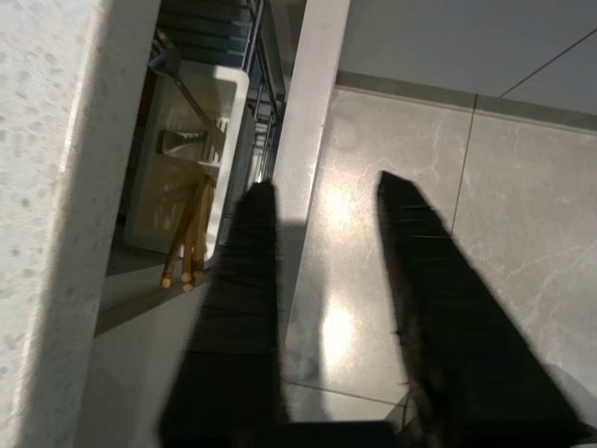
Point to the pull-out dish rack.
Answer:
(257, 55)

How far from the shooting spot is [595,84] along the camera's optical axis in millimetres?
728

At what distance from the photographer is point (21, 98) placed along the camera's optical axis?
13.7cm

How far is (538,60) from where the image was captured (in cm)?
68.4

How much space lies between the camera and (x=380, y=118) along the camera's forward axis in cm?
94.8

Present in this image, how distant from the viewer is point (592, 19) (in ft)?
1.84

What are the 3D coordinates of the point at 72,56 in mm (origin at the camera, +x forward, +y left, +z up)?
(137, 66, 49)

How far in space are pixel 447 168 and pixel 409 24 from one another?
36.7 cm

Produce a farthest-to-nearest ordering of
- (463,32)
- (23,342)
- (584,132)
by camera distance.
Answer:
(584,132)
(463,32)
(23,342)

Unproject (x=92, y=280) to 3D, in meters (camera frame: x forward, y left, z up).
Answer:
(0.162, 0.071, -0.019)

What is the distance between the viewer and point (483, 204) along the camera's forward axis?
0.95 m

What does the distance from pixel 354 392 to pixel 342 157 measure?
46.3 cm

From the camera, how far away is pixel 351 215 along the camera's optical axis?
0.95m

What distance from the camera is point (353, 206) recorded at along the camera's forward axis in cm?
95.3

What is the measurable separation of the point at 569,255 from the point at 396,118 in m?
0.43

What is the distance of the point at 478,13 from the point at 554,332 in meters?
0.65

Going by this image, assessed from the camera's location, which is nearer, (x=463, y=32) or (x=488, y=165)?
(x=463, y=32)
